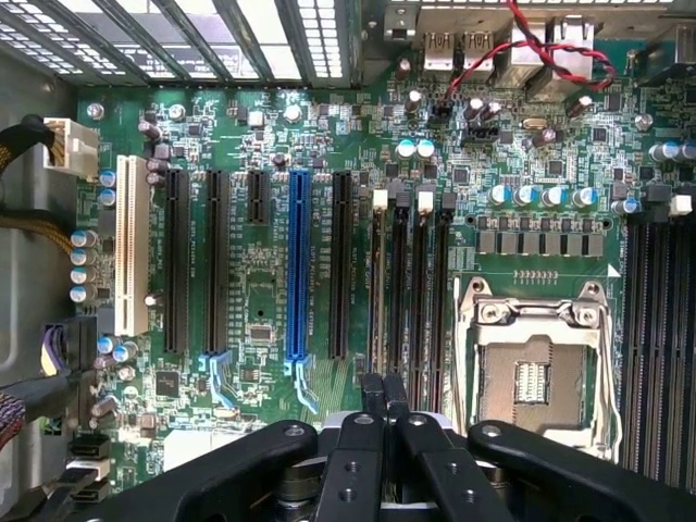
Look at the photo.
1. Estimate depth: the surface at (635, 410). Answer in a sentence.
The estimated depth of the surface at (635, 410) from the camera is 20.6 cm.
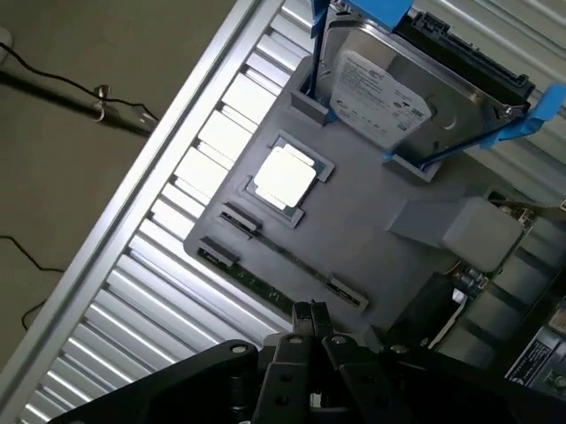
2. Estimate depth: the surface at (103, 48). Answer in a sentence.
The estimated depth of the surface at (103, 48) from the camera is 114.0 cm.
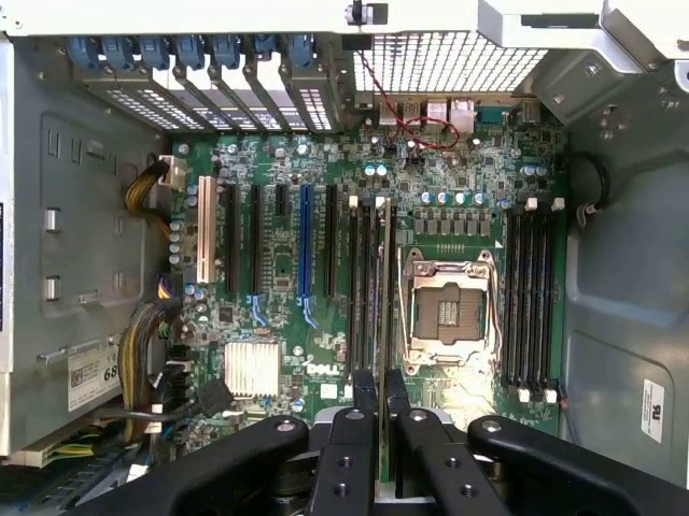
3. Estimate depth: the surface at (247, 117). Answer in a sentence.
The estimated depth of the surface at (247, 117) from the camera is 30.9 cm.
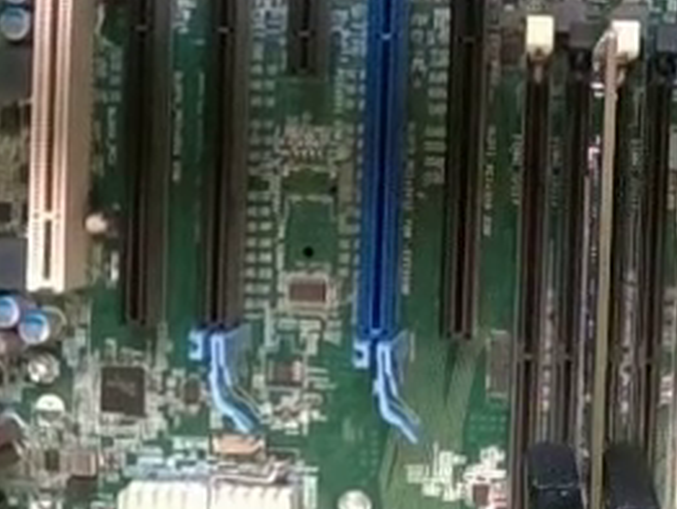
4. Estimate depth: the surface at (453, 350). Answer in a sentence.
The estimated depth of the surface at (453, 350) from the camera is 26.2 cm.
